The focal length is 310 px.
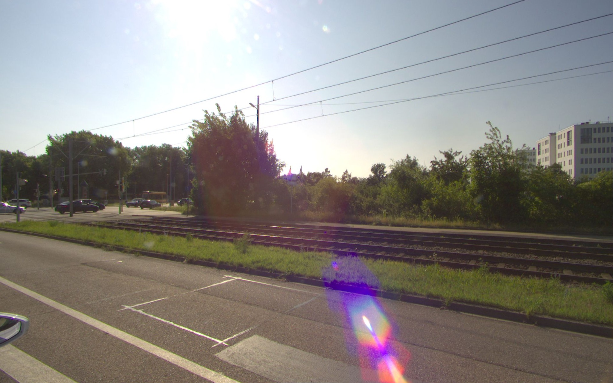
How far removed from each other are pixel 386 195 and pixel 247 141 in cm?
1343

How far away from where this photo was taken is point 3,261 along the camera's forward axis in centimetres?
756

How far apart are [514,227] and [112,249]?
18903 mm

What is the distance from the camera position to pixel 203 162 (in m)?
32.9

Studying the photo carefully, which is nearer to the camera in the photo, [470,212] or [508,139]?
[508,139]

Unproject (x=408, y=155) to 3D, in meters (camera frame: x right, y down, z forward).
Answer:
(24.71, -9.76, 76.40)

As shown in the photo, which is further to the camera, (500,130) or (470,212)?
(470,212)

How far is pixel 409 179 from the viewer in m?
25.2

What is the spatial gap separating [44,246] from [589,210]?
2360 cm

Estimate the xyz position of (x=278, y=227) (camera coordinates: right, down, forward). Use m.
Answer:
(-1.59, 1.66, 17.75)

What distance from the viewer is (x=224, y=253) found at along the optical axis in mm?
8380

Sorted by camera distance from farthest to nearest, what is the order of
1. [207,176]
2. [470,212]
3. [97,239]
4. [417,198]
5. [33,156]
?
1. [33,156]
2. [207,176]
3. [417,198]
4. [470,212]
5. [97,239]

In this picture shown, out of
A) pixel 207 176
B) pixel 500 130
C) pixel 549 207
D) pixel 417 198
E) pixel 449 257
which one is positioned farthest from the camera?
pixel 207 176

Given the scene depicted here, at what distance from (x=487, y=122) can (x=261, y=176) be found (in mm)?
19610

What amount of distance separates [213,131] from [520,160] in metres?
25.6

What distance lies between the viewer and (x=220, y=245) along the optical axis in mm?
10199

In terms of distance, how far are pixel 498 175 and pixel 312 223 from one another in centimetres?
1162

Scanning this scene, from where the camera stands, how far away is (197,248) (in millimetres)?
9235

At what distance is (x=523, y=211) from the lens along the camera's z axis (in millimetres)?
17420

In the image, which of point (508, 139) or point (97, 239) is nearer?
point (97, 239)

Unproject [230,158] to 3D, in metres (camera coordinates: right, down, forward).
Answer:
(-7.35, -3.61, 29.95)

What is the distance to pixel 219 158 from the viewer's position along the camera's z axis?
30.4 metres

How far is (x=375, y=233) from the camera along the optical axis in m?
15.3
